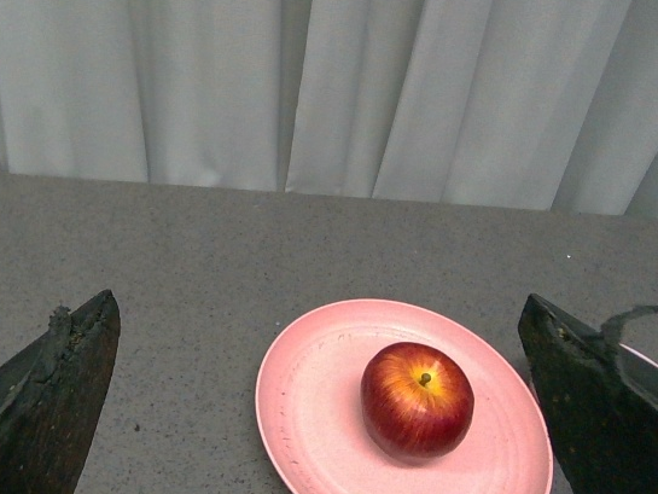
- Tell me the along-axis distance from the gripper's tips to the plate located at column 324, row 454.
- 14.7 cm
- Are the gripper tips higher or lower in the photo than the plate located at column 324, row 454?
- higher
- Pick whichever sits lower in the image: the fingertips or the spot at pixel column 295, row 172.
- the fingertips
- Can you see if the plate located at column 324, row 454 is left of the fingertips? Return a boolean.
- false
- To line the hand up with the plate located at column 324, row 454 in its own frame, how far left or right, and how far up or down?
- right by 3.0 cm / down by 26.8 cm
